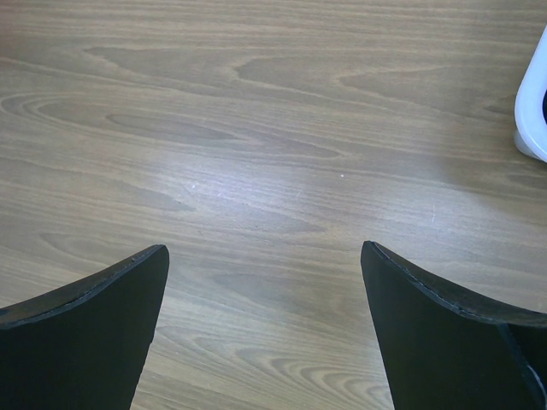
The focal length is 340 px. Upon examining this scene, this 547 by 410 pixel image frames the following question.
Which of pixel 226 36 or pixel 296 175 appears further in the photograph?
pixel 226 36

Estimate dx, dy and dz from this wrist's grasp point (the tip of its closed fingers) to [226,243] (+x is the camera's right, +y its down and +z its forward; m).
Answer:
(-0.043, 0.017, 0.188)

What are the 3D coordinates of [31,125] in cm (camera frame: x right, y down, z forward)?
(-29.0, -9.7, 39.7)

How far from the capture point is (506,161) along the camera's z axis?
0.289 metres

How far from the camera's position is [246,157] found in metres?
0.338

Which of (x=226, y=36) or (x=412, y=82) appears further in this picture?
(x=226, y=36)

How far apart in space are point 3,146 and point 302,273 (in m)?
0.389

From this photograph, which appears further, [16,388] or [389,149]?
[389,149]

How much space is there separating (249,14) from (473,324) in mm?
366

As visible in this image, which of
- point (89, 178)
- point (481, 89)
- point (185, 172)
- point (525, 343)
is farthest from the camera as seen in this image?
point (89, 178)

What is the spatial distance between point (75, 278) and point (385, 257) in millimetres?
366

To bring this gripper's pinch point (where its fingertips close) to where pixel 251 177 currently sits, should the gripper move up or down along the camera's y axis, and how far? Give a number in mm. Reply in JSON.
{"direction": "up", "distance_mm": 49}

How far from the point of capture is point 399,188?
30.6 centimetres

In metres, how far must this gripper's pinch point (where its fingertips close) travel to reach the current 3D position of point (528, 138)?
0.172

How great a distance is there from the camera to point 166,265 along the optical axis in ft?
0.484

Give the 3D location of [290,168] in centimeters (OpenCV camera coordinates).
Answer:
(1.4, -3.8, 32.9)

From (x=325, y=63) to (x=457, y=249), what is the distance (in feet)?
0.695

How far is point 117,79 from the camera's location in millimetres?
376

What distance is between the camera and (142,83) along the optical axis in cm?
36.9

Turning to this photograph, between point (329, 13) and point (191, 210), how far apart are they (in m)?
0.240

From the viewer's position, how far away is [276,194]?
33.0 cm

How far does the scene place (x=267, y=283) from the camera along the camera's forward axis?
326mm

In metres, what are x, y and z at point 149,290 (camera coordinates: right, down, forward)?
(-0.047, 0.031, 0.126)

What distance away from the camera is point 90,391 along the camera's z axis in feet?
0.285

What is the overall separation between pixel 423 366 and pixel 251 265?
0.251 metres

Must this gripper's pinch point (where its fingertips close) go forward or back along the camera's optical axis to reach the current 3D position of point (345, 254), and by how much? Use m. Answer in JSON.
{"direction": "forward", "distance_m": 0.163}

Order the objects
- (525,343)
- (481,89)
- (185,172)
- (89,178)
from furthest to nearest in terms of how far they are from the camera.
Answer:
(89,178), (185,172), (481,89), (525,343)
